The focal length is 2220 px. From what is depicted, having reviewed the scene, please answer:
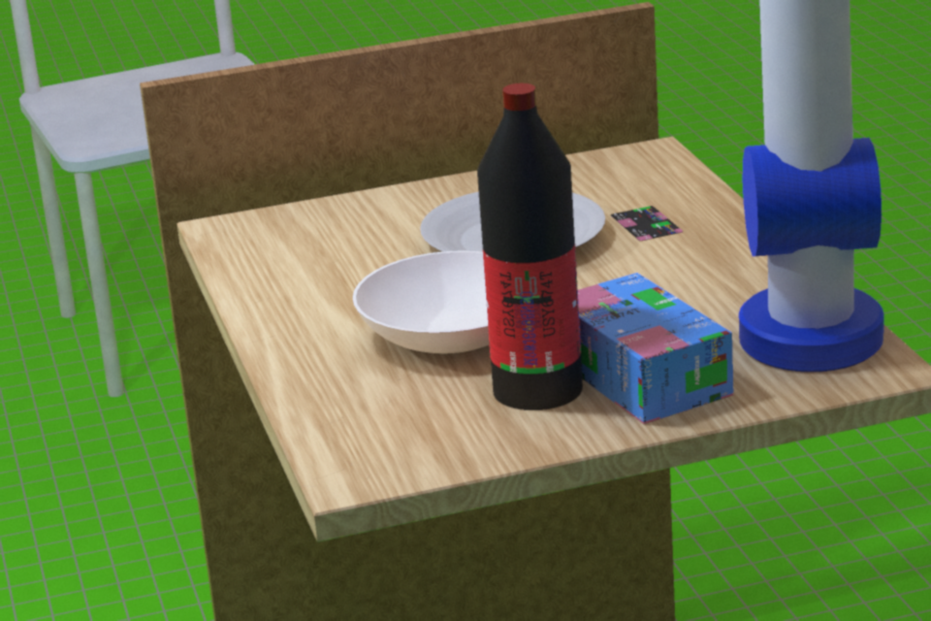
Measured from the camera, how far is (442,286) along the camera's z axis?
2355 millimetres

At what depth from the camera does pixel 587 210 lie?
252.0cm

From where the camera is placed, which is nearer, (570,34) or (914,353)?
(914,353)

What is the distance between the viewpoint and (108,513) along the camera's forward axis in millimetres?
3606

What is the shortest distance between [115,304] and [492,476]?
243.9cm

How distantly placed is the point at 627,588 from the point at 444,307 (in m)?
0.904

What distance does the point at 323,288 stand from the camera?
7.936ft

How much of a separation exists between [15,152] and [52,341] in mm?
1065

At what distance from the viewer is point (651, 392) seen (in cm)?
207.8

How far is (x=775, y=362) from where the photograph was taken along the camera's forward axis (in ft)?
7.112

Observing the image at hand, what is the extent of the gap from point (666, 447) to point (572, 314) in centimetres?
15.7

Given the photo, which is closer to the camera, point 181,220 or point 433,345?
point 433,345

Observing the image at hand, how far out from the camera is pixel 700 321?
6.969ft

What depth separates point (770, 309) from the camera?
2.199 meters

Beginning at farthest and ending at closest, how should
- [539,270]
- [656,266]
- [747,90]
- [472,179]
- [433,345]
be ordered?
[747,90]
[472,179]
[656,266]
[433,345]
[539,270]

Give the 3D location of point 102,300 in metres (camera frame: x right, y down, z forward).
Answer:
(-0.639, -0.018, 3.903)

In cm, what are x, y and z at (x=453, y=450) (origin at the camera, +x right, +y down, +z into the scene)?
(-1.1, 13.1, 206.9)
